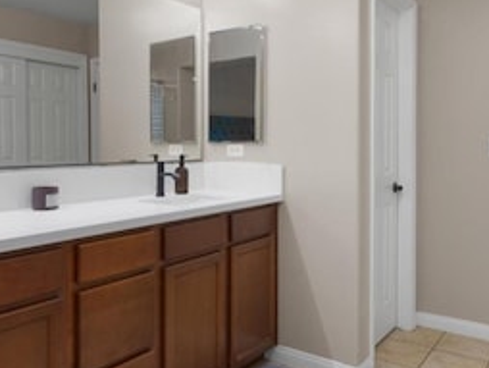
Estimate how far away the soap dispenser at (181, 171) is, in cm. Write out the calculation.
Edges: (181, 154), (180, 194)
True size ≈ 21.4 cm
Size in the image = √((181 - 180)² + (194 - 154)²) = 40 px
Focal length ≈ 470 px
Distance from the camera = focal length · true size / size in the image = 470 · 21.4 / 40 = 251.4 cm
